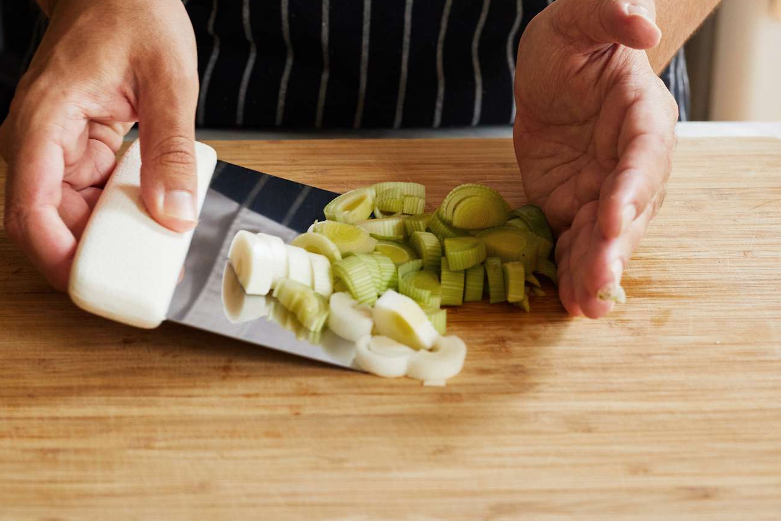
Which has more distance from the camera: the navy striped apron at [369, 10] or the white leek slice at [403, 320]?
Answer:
The navy striped apron.
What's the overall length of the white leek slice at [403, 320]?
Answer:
~31 millimeters.
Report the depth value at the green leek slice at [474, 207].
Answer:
~699 millimeters.
